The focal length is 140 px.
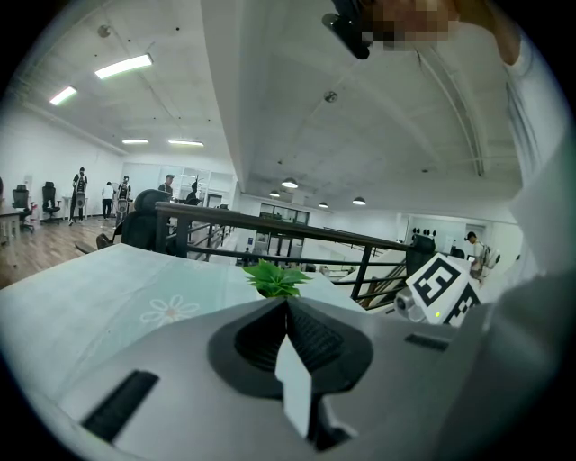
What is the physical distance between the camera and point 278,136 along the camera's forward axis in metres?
3.544

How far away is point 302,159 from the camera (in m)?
4.774

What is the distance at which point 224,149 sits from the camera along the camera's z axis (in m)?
4.068

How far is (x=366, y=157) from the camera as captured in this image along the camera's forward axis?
3744 mm

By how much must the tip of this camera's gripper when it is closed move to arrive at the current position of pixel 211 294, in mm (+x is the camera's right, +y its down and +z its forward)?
(-257, 159, 274)

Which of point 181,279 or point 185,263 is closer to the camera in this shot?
point 181,279

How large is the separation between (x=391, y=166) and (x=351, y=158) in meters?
1.486

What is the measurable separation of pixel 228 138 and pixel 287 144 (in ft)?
8.621

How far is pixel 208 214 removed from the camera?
689 millimetres

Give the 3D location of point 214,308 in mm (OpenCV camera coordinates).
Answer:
(-207, 224, 328)

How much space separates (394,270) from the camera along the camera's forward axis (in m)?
3.397

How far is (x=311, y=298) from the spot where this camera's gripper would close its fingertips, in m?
0.453

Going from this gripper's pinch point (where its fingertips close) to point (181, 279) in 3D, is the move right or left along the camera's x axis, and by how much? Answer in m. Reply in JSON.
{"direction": "left", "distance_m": 0.399}

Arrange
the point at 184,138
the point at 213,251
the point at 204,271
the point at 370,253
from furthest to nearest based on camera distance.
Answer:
the point at 184,138
the point at 370,253
the point at 213,251
the point at 204,271

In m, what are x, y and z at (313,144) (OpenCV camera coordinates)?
(0.803, -2.637, 3.737)

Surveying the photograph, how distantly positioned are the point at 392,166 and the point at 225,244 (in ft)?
19.315

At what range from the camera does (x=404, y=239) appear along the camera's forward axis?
5024 millimetres

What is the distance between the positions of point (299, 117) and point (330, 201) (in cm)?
516.7

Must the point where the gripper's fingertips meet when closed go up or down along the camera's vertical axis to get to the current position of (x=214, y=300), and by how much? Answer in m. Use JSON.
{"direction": "down", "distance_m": 0.164}

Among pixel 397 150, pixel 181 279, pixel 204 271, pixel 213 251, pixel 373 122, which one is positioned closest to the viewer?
pixel 181 279

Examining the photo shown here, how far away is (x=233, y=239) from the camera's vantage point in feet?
13.771

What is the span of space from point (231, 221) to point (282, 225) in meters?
0.294

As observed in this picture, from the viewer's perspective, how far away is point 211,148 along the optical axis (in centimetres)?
395.2

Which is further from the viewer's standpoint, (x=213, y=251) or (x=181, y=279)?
(x=213, y=251)

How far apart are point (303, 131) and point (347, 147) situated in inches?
56.33

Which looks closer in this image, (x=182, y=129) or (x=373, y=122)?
(x=373, y=122)

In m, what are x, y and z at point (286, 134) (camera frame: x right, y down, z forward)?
(-0.026, -2.732, 3.411)
